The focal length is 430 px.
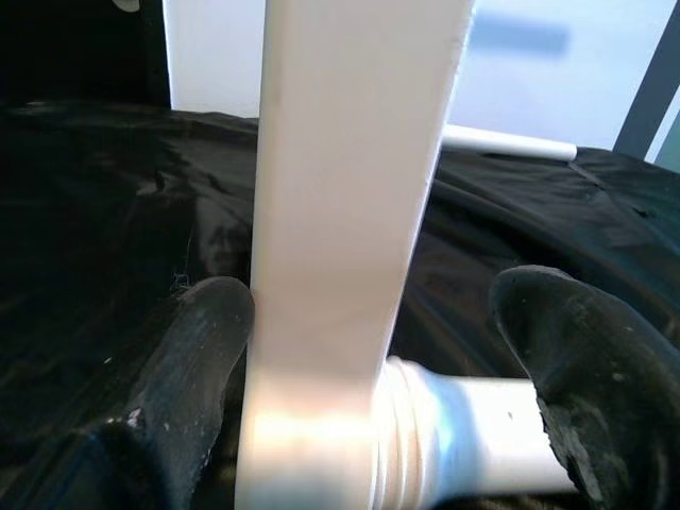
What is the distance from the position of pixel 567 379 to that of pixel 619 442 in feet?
0.04

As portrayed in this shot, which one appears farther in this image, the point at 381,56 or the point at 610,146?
the point at 610,146

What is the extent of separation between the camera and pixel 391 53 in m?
0.08

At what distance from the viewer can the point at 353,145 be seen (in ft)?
0.28

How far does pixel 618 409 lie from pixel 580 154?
0.70 metres

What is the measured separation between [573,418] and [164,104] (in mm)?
723

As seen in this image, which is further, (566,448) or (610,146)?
(610,146)

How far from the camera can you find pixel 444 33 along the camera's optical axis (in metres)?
0.08

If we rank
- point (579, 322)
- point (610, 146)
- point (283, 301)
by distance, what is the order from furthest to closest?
1. point (610, 146)
2. point (283, 301)
3. point (579, 322)

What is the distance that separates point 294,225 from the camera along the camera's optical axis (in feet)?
0.30

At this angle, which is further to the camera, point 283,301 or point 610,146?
point 610,146

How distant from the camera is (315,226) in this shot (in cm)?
9.2

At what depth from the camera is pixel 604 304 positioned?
0.07 m

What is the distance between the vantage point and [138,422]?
57 mm

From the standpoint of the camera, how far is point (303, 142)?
0.277 ft

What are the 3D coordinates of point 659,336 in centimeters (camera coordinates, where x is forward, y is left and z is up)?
(6.5, -4.9, -1.3)

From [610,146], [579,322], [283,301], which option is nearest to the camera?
[579,322]

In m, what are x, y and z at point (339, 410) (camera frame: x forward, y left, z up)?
(0.111, 0.000, -0.042)

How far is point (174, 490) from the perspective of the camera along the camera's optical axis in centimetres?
6.4

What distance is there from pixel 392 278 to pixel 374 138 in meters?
0.03

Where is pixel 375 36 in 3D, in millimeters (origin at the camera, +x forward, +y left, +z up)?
(77, -6, 38)

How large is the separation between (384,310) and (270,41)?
0.06m

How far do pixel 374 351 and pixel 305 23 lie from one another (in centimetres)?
7.4
